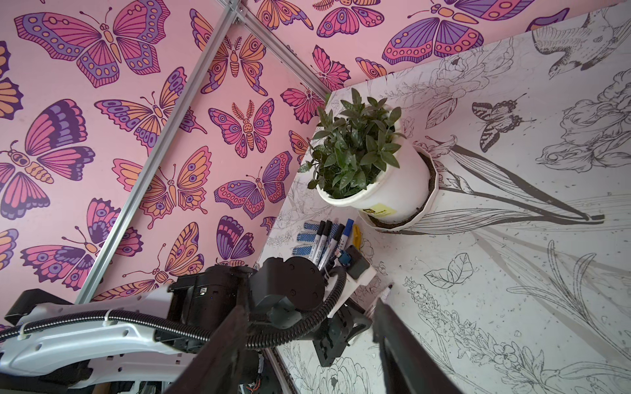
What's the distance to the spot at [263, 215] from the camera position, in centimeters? I'd estimate 81.7 cm.
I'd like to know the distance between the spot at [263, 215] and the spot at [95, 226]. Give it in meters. ~0.458 m
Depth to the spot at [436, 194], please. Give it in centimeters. Roughly 37.3 cm from the viewpoint.
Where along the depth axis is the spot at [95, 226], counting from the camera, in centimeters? 58.5 cm from the camera.
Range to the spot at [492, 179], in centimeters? 32.0 cm or so.
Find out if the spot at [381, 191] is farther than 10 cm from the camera Yes
